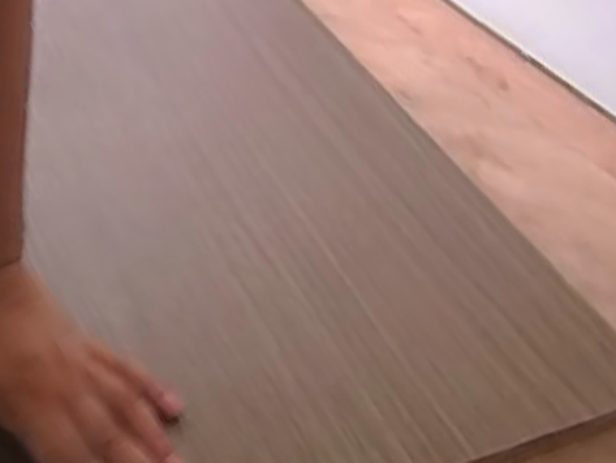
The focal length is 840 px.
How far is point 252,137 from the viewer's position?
0.661 meters

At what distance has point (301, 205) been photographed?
0.617 m

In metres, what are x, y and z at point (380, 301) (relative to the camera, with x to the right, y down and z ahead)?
(0.045, 0.046, 0.560)

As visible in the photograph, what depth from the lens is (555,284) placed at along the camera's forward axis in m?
0.596

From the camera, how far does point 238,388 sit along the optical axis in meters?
0.488

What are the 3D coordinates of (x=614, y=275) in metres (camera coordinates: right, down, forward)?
(0.220, 0.033, 0.659)

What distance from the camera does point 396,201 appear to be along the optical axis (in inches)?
25.18

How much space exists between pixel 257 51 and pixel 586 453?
424 mm

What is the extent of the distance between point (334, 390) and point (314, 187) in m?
0.186

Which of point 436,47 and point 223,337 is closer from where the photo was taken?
point 223,337

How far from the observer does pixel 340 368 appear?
0.512m

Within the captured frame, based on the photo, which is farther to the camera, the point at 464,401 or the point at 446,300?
the point at 446,300

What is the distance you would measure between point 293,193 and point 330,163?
2.08 inches

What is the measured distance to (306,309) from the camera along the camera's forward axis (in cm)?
54.4

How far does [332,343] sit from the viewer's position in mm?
527

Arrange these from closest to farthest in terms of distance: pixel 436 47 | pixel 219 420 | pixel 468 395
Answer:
pixel 219 420 < pixel 468 395 < pixel 436 47

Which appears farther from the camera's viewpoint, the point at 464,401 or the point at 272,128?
the point at 272,128

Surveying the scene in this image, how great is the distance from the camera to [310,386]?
1.639 ft

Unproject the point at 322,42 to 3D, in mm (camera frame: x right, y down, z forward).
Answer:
(10, -174, 784)

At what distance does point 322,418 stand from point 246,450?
0.052m

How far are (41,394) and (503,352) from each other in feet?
0.958

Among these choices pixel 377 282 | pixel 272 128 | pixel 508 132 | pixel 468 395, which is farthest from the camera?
pixel 508 132

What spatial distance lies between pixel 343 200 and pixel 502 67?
29.2 centimetres
